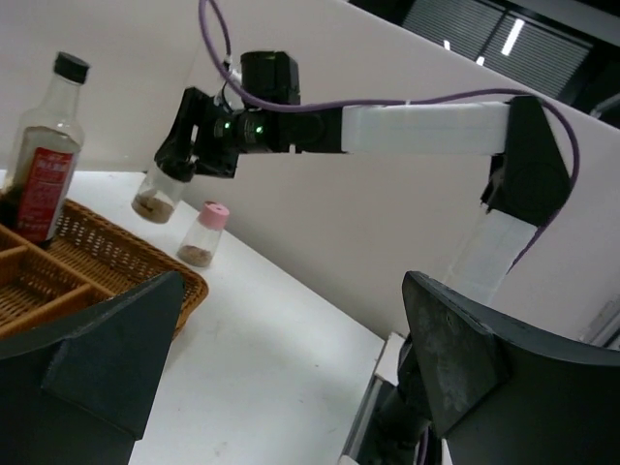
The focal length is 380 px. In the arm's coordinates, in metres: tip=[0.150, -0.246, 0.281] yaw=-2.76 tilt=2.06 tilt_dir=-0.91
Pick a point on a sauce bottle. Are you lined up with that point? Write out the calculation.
Sauce bottle: at (48, 142)
Spot straight below the gripper: below the image
Gap right in the image ~ -0.261 m
Gap up in the image ~ 0.284 m
Image right, in the arm's axes = (cos(yaw), sin(yaw)) = (cos(-2.76), sin(-2.76)) = (-0.928, -0.372)
Image up, in the arm's axes = (-sin(yaw), cos(yaw)) = (0.372, -0.928)
Move = gap right * image right + gap up * image up = -0.261 * (-0.928, -0.372) + 0.284 * (0.372, -0.928) = (0.348, -0.166) m
Goal = tip + move = (0.150, -0.246) + (0.348, -0.166) = (0.498, -0.412) m
Length of the move = sqrt(0.348**2 + (-0.166)**2) = 0.386 m
Lined up (within 0.02 m)? 0.386 >= 0.02, so no
